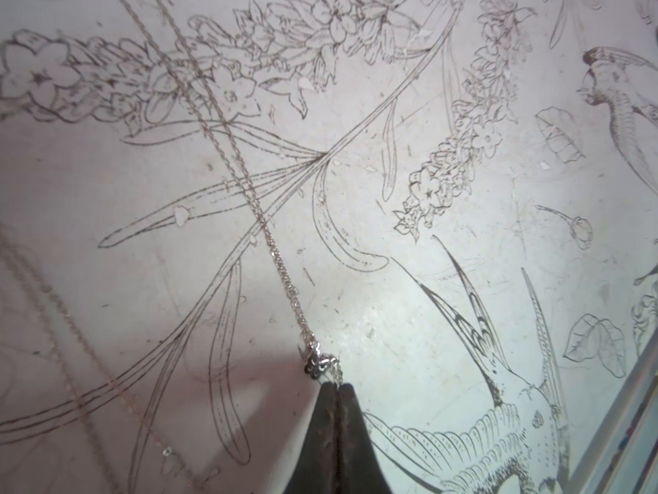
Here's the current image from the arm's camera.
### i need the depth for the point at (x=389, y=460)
About 11.9 centimeters

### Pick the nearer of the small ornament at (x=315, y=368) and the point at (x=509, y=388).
The small ornament at (x=315, y=368)

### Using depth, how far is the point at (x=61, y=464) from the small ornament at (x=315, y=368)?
About 7.9 centimeters

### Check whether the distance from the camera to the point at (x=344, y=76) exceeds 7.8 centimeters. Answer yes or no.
Yes

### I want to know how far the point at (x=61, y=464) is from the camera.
About 8.4 centimeters

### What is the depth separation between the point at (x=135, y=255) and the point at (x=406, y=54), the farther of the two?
About 4.1 centimeters

